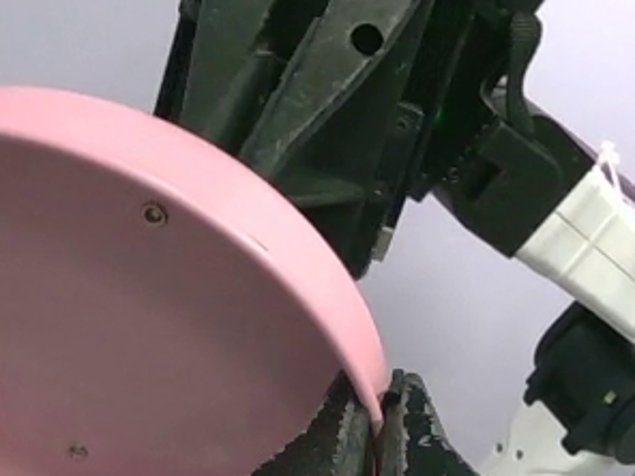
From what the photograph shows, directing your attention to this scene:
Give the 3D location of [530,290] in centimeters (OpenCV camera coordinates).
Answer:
(21.6, 5.3, 82.9)

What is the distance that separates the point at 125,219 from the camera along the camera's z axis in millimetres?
150

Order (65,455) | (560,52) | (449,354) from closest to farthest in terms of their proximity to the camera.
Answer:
(65,455), (560,52), (449,354)

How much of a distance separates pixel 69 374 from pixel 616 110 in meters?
0.727

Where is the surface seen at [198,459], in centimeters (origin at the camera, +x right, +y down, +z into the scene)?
(-2.5, 4.7, 18.1)

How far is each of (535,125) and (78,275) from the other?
0.740ft

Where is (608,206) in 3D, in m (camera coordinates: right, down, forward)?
(0.137, -0.015, 0.384)

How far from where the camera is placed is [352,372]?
4.88 inches

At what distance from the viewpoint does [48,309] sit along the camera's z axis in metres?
0.169

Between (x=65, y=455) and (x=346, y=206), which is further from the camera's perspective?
(x=346, y=206)

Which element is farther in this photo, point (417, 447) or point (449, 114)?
point (449, 114)

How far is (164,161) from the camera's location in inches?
4.82

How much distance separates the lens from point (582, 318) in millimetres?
515

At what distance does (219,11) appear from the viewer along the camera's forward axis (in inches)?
7.65

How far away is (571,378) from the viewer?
0.516 meters

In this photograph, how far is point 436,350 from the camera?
0.859 m

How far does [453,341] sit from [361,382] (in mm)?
748

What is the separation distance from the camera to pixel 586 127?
808mm

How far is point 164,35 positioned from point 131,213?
703mm

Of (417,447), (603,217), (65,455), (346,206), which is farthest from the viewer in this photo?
(603,217)

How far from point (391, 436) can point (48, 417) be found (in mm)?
99

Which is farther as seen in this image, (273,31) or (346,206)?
(346,206)
